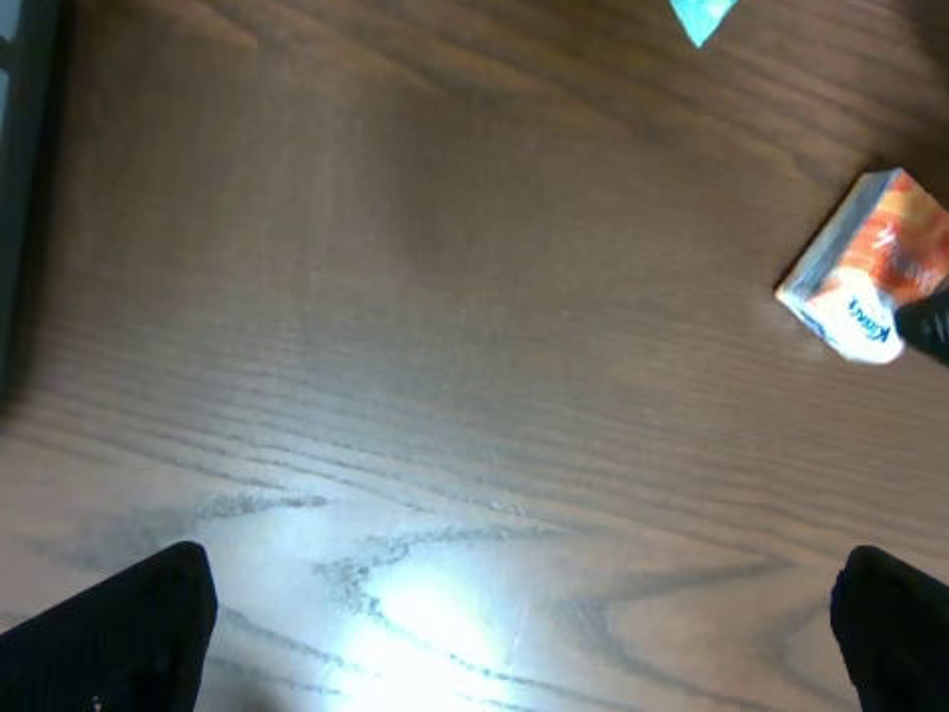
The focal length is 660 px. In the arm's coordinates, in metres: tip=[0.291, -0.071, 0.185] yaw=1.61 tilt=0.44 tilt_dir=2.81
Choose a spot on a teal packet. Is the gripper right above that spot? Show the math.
Teal packet: at (704, 19)
Going straight down, the gripper lands at: (441, 404)
Error right in the image ≈ 0.111 m
Error up in the image ≈ 0.167 m
Image right, in the arm's axes = (cos(yaw), sin(yaw)) = (cos(1.61), sin(1.61)) = (-0.039, 0.999)
Image up, in the arm's axes = (-sin(yaw), cos(yaw)) = (-0.999, -0.039)
Move = error right · image right + error up · image up = 0.111 · (-0.039, 0.999) + 0.167 · (-0.999, -0.039) = (-0.171, 0.104) m
New position = tip + move = (0.291, -0.071) + (-0.171, 0.104) = (0.120, 0.033) m
Distance to move = √((-0.171)² + 0.104²) = 0.200 m
Lined up (within 0.02 m)? 0.200 ≥ 0.02, so no
